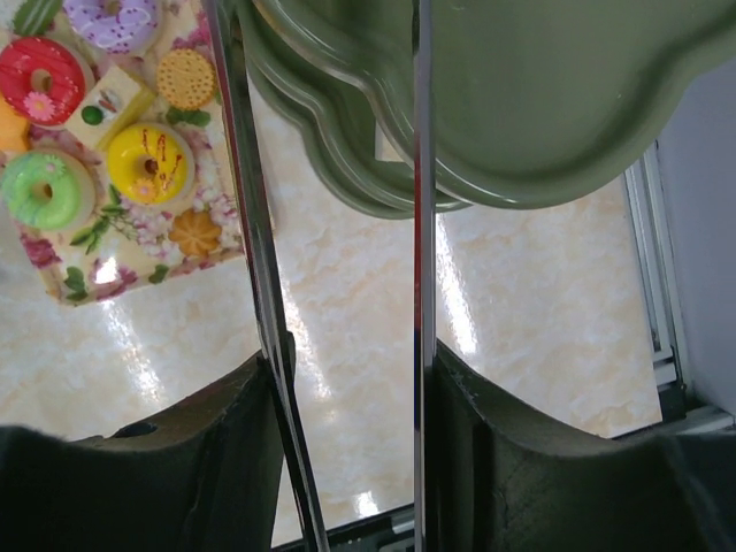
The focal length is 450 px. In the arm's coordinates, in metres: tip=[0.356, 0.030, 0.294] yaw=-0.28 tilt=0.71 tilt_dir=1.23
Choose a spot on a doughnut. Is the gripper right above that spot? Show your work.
Doughnut: pixel (47, 189)
Where the gripper would land: (343, 252)
Gap right in the image ~ -0.250 m
Gap up in the image ~ 0.056 m
Image right, in the arm's axes = (cos(yaw), sin(yaw)) = (cos(-0.28), sin(-0.28)) = (0.961, -0.276)
Image up, in the arm's axes = (-sin(yaw), cos(yaw)) = (0.276, 0.961)
Move = gap right * image right + gap up * image up = -0.250 * (0.961, -0.276) + 0.056 * (0.276, 0.961) = (-0.225, 0.123) m
Target = tip + move = (0.356, 0.030) + (-0.225, 0.123) = (0.131, 0.153) m
Distance to move = sqrt((-0.225)**2 + 0.123**2) = 0.256 m
Lined up (within 0.02 m)? 0.256 >= 0.02, so no
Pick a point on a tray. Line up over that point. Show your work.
Tray: pixel (556, 91)
Where the gripper would land: (343, 252)
Gap right in the image ~ 0.074 m
Gap up in the image ~ 0.087 m
Image right, in the arm's axes = (cos(yaw), sin(yaw)) = (cos(-0.28), sin(-0.28)) = (0.961, -0.276)
Image up, in the arm's axes = (-sin(yaw), cos(yaw)) = (0.276, 0.961)
Move = gap right * image right + gap up * image up = 0.074 * (0.961, -0.276) + 0.087 * (0.276, 0.961) = (0.095, 0.063) m
Target = tip + move = (0.356, 0.030) + (0.095, 0.063) = (0.451, 0.093) m
Distance to move = sqrt(0.095**2 + 0.063**2) = 0.114 m
Lined up already (within 0.02 m)? 0.114 >= 0.02, so no
